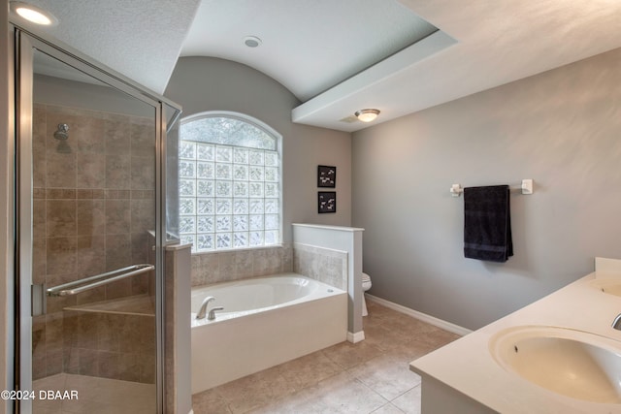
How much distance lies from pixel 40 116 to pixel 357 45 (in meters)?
2.30

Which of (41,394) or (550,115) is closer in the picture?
(41,394)

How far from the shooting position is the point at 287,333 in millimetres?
2354

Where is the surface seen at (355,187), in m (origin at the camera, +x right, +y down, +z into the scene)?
(0.65, -0.28, 4.00)

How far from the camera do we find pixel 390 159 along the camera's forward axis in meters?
3.48

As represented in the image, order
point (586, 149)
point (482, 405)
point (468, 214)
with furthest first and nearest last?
point (468, 214)
point (586, 149)
point (482, 405)

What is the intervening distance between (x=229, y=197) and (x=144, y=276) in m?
1.61

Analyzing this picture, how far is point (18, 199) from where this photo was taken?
98 centimetres

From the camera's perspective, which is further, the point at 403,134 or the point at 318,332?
the point at 403,134

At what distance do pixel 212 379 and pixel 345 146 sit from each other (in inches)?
125

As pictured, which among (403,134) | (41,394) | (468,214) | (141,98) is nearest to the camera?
(41,394)

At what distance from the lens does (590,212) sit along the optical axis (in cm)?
202

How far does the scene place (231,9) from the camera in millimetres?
2176

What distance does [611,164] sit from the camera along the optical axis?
1932 mm

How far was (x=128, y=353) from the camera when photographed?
5.76 feet

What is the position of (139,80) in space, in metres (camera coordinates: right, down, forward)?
(-1.44, -1.06, 2.32)

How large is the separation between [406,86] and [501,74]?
0.73 m

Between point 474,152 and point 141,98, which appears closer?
point 141,98

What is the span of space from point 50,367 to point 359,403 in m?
1.78

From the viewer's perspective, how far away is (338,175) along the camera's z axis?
3953 millimetres

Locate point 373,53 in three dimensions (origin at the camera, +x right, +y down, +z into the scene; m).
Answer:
(0.57, -1.40, 2.53)

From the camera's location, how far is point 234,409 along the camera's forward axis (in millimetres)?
1806

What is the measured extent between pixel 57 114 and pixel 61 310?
1201 millimetres
